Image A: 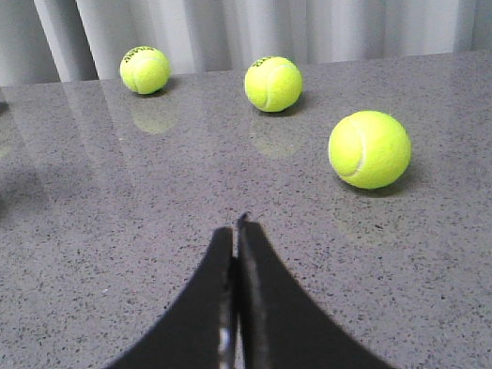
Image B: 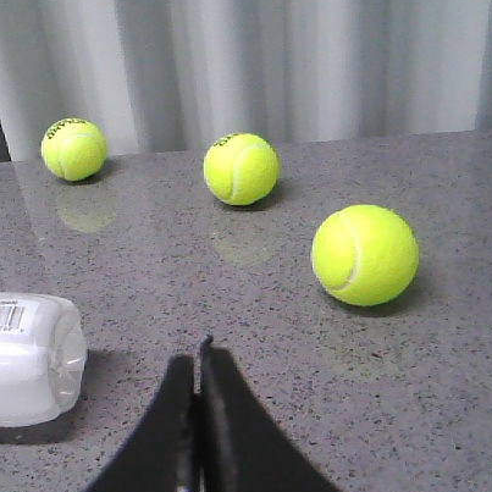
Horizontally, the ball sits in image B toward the right.
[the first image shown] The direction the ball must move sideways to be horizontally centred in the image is left.
